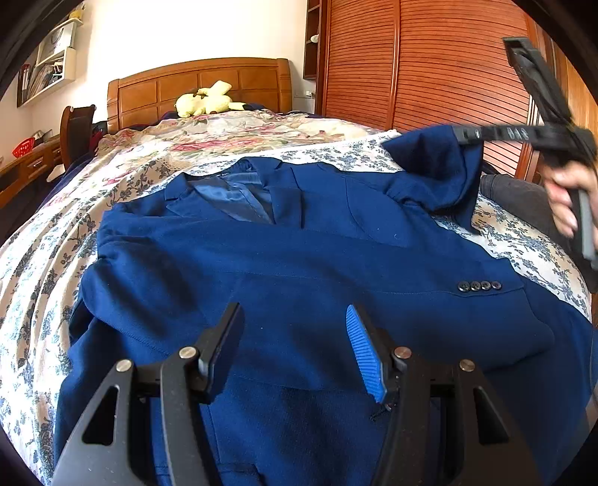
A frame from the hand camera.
Distance of the surface at (186, 70) from the lens in inches? Number only.

45.5

i need the depth for the yellow plush toy located at (204, 103)
Report lengths in inches. Number only.

47.5

Please report the distance between the lens and the blue jacket located at (299, 269). Report lengths in inches. Number only.

8.0

Find the real distance, not the image one, between the yellow plush toy located at (204, 103) and the blue jacket located at (299, 269). Report lengths in inches. Number only.

60.3

Need depth of the surface at (305, 153) from the camera. Report lengths in inches. Number only.

22.9

Check: the surface at (286, 274) nearer than 3.8 inches to camera?

no

Depth estimate for the surface at (484, 308), please. Report lengths in inches. Number only.

6.1

